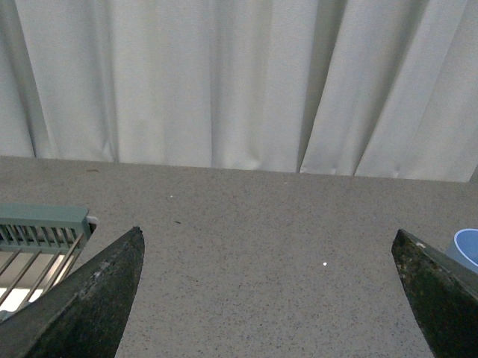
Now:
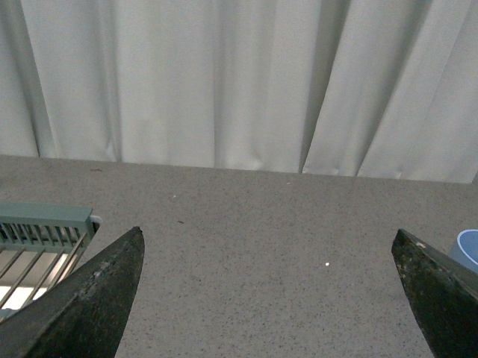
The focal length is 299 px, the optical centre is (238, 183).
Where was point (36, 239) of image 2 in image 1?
[33, 240]
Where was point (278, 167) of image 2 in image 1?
[275, 166]
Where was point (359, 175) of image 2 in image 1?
[357, 174]
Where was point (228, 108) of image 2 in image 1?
[225, 108]
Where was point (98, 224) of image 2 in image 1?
[94, 225]
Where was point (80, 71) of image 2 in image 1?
[75, 71]
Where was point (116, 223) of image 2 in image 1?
[112, 224]
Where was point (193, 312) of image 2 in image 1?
[190, 313]
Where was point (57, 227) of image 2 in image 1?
[53, 228]
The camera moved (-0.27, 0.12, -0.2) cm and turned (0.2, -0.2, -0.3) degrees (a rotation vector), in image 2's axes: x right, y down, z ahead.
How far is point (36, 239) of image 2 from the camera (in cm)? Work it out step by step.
In image 1: (33, 240)
Lens distortion: small
Corrected for the turn = (33, 240) rotated by (-0.2, 0.2, 0.3) degrees = (34, 240)
Disparity in x = 34 - 36 = -2 px, too small to triangulate
Depth by eye ≈ 52.0 cm
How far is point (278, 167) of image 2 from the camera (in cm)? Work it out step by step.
In image 1: (275, 166)
Lens distortion: small
Corrected for the turn = (275, 166) rotated by (-0.2, 0.2, 0.3) degrees = (276, 167)
Disparity in x = 276 - 278 = -2 px, too small to triangulate
Depth by eye ≈ 66.1 cm
